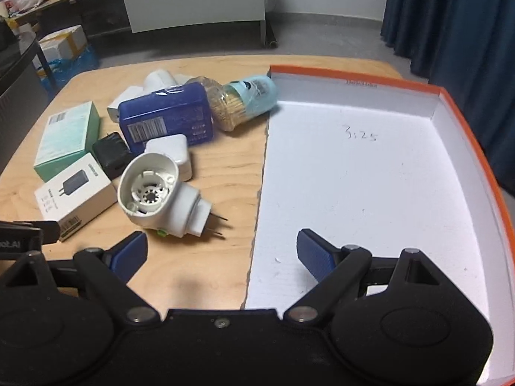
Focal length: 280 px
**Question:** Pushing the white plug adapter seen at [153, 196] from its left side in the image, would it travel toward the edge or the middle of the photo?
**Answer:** the middle

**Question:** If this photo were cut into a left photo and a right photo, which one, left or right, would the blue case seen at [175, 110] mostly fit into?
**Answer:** left

